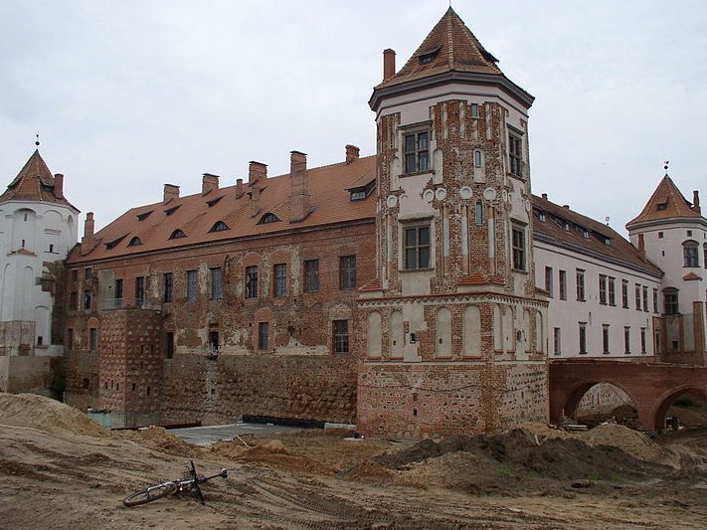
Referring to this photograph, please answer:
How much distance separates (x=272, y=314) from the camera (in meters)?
29.9

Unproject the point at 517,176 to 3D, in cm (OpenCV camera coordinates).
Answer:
(535, -289, 2322)

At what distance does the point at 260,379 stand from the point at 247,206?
30.2 feet

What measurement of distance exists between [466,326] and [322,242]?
29.3ft

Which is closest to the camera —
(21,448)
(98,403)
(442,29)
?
(21,448)

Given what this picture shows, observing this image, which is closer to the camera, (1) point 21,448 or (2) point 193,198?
(1) point 21,448

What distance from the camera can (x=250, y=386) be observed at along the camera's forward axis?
30.4m

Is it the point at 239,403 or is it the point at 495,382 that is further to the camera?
the point at 239,403

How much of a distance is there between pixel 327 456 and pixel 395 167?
9.54 metres

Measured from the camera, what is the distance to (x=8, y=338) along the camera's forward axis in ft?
132

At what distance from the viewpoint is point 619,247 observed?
42.9m

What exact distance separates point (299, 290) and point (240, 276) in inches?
161

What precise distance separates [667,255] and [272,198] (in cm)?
2620

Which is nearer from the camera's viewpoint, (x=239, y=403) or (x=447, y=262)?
(x=447, y=262)

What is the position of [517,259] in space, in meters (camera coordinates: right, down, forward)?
(5.29, -0.19, 22.96)

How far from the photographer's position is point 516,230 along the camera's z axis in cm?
2299

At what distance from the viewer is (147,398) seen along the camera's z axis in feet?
113

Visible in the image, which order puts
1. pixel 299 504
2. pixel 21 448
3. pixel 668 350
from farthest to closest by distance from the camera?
pixel 668 350 > pixel 21 448 > pixel 299 504

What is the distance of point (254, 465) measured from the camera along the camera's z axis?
53.8 ft

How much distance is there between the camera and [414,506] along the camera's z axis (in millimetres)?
12963

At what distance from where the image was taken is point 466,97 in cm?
2242

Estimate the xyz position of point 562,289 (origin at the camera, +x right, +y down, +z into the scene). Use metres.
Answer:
(9.39, 1.12, 31.99)

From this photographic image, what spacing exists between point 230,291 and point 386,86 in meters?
12.8
